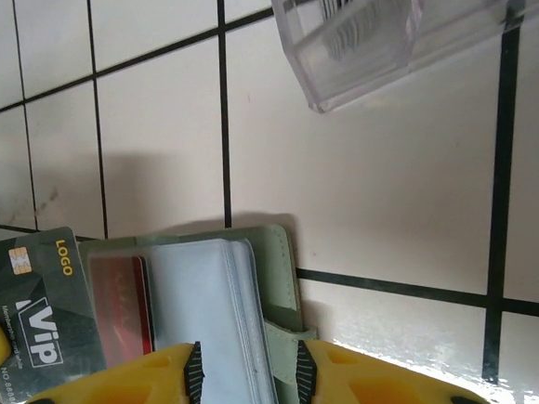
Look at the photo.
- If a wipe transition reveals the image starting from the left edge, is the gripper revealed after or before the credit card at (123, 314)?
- After
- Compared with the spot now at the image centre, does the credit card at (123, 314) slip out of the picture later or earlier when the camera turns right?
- Earlier
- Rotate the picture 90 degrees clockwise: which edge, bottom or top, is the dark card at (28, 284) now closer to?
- Top
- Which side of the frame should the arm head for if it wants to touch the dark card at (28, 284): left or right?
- Left
